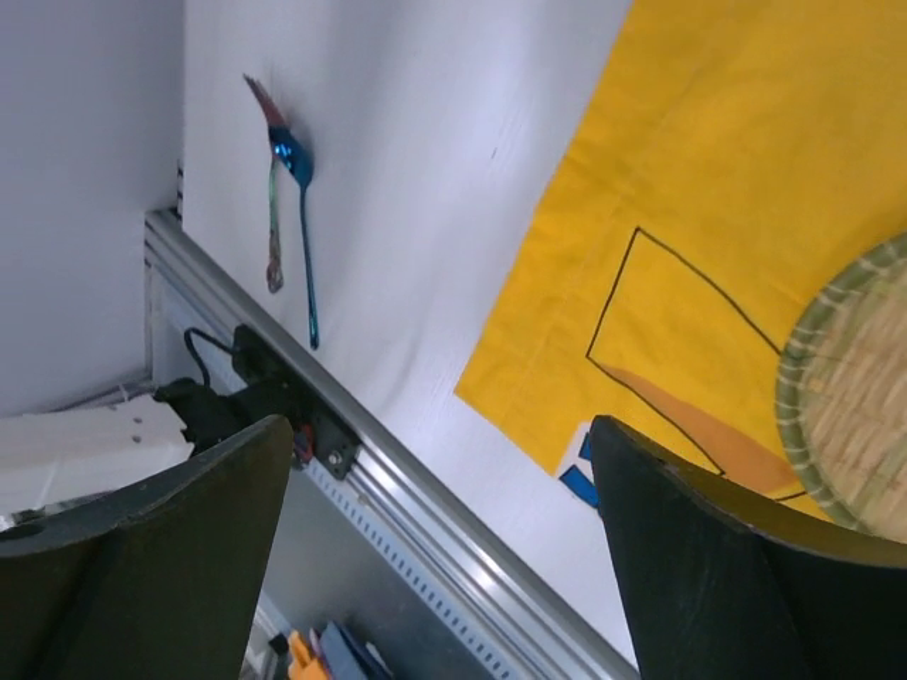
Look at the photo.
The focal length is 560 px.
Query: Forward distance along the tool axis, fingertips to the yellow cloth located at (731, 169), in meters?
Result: 0.152 m
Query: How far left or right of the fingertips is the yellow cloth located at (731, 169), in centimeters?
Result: 13.7 cm right
